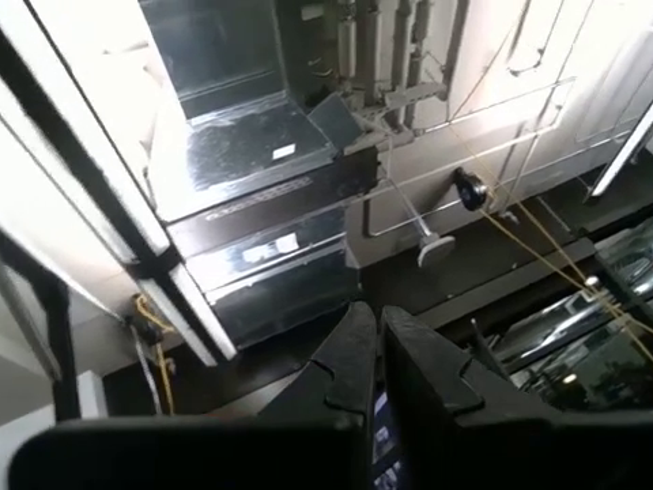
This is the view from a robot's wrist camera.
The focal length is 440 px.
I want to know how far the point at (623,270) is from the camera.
4.40 metres.
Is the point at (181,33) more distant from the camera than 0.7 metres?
Yes.
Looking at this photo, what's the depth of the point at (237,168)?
2.15 metres.
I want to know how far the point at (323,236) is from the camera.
3.09 metres.
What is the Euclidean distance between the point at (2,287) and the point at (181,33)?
1.08 metres.
